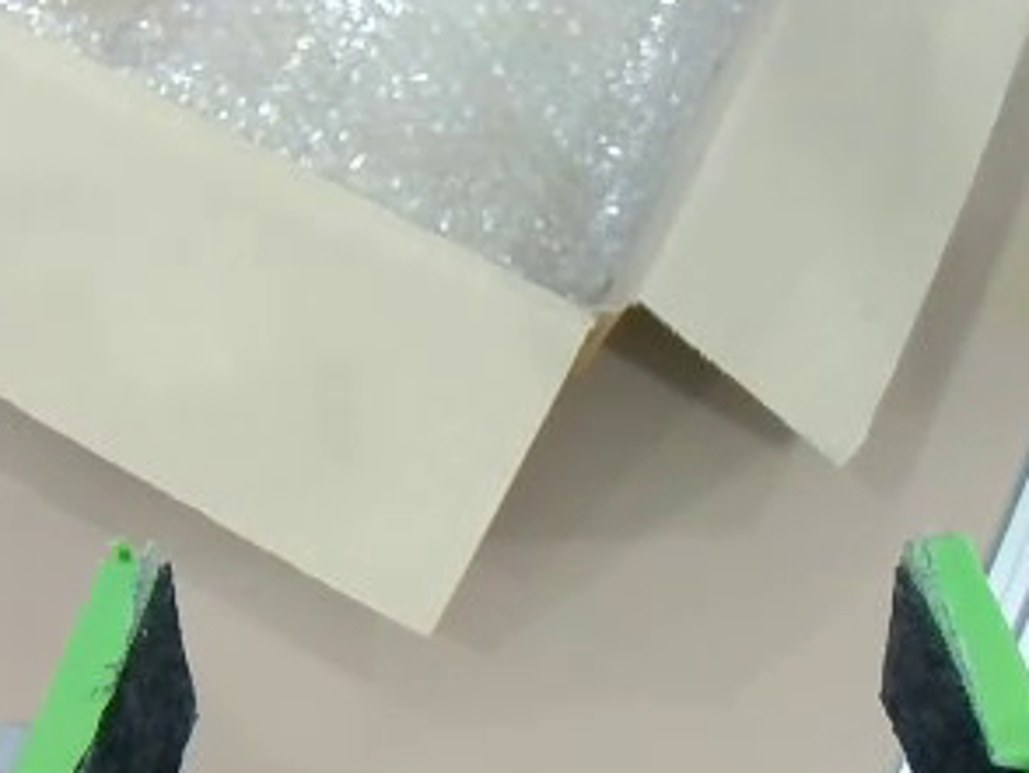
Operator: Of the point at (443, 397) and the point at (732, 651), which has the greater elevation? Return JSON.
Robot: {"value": "point at (443, 397)"}
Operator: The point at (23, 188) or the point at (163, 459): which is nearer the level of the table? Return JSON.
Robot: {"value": "point at (163, 459)"}
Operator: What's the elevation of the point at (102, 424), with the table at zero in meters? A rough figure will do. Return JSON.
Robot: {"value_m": 0.04}
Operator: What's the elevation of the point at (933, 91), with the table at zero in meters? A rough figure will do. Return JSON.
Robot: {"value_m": 0.06}
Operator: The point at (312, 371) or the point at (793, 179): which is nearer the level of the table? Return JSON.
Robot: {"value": "point at (312, 371)"}
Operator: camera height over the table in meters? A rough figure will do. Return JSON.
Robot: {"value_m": 0.46}
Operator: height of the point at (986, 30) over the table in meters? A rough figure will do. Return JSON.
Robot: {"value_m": 0.05}
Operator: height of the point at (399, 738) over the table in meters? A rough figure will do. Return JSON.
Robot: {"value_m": 0.00}
